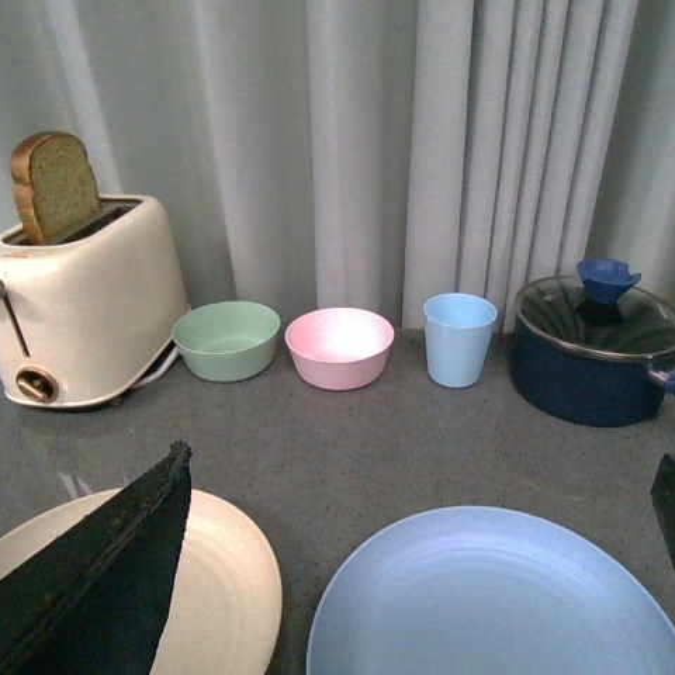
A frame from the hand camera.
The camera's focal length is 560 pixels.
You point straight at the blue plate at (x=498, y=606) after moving 0.077 m right and 0.272 m down.
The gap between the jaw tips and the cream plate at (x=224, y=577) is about 0.337 m.
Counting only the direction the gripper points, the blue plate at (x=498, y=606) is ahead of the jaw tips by 0.161 m.
